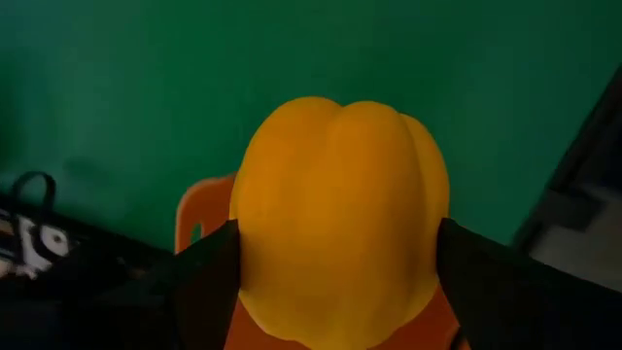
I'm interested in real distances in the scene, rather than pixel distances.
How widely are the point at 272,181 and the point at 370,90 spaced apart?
0.550 feet

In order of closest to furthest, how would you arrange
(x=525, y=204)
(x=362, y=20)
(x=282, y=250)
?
(x=282, y=250)
(x=362, y=20)
(x=525, y=204)

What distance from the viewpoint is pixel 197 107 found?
0.874 ft

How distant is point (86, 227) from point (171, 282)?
352mm

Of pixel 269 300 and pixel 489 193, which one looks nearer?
pixel 269 300

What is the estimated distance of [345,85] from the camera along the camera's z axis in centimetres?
23.9

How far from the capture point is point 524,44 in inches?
8.27

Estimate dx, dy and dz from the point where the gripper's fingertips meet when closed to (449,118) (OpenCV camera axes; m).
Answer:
(0.092, -0.064, 0.126)

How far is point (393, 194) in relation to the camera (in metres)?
0.091

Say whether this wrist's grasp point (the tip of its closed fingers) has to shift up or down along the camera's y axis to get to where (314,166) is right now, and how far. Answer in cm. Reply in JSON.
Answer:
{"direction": "up", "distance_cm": 2.2}

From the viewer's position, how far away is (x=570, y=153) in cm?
23.2

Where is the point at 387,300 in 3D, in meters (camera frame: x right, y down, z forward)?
(0.022, 0.037, 0.095)

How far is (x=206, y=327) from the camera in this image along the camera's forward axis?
7.3cm

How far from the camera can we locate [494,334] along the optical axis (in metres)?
0.073

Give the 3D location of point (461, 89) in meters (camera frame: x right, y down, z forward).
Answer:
(0.107, -0.064, 0.227)

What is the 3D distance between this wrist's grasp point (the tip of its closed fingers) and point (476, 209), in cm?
19.6

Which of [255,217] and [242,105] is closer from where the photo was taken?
[255,217]

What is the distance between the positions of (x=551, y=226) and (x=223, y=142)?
0.284m

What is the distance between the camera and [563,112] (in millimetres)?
222

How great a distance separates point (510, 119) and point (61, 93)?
37.9 cm

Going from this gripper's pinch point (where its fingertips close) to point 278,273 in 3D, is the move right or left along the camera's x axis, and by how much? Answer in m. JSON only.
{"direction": "left", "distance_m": 0.020}

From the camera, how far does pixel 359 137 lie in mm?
94

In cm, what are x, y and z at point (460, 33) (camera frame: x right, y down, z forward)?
(10.1, -9.9, 21.4)

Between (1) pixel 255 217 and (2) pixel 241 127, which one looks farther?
(2) pixel 241 127

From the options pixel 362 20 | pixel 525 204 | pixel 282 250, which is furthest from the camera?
pixel 525 204

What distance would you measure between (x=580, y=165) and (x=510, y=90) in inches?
3.21
